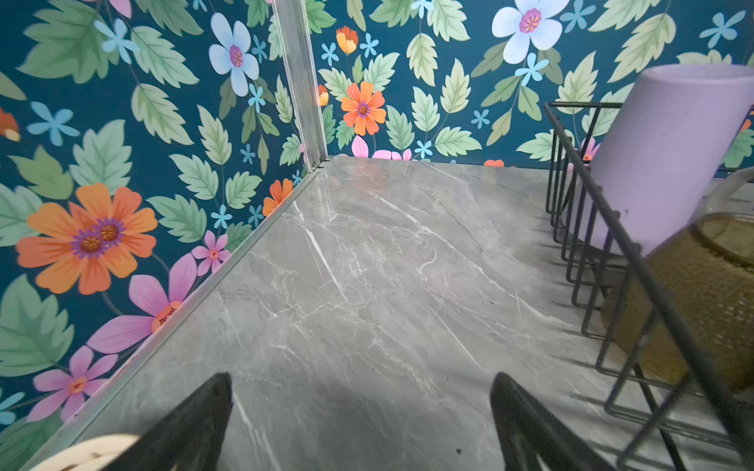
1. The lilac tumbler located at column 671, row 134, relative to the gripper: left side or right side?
Right.
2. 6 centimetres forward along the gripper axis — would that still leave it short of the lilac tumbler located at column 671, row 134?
yes
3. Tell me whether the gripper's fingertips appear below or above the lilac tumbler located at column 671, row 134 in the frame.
Below.
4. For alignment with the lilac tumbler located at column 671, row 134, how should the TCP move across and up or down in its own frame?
Right: 22.3 centimetres, up: 6.6 centimetres.
